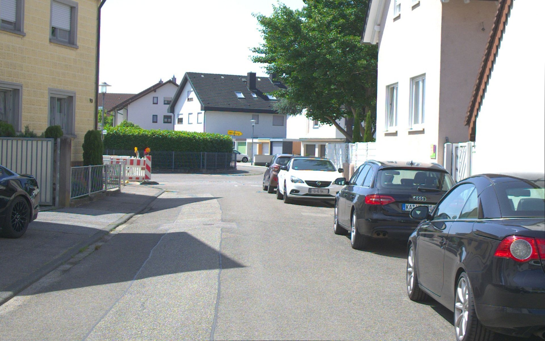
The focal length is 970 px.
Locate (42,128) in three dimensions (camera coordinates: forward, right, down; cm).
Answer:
(2881, -676, -115)

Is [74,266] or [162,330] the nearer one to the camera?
[162,330]

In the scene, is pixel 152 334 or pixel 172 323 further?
pixel 172 323

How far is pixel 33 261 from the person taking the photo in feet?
43.1

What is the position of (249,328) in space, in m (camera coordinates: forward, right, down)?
(8.31, -0.18, 1.37)

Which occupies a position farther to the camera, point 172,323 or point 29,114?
point 29,114

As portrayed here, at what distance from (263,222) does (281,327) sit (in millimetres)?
12292

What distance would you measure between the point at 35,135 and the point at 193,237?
882 centimetres

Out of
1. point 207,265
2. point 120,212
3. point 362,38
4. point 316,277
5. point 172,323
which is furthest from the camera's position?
point 362,38

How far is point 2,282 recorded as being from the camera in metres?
11.0

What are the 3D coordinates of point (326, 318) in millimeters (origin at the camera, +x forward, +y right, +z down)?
(8932, 515, 1377)

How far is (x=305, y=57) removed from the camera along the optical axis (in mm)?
38142

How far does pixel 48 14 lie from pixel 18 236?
1470 cm

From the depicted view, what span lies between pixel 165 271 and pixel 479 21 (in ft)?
40.2

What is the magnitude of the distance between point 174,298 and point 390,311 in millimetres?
2185

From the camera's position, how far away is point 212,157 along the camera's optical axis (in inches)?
2411

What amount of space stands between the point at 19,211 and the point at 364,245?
18.1 feet

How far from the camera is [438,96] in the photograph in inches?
898

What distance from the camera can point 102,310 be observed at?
30.5 ft

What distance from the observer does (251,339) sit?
783cm

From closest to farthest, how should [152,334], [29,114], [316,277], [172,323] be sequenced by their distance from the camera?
[152,334]
[172,323]
[316,277]
[29,114]

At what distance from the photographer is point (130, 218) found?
862 inches

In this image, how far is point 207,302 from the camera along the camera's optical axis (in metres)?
9.63
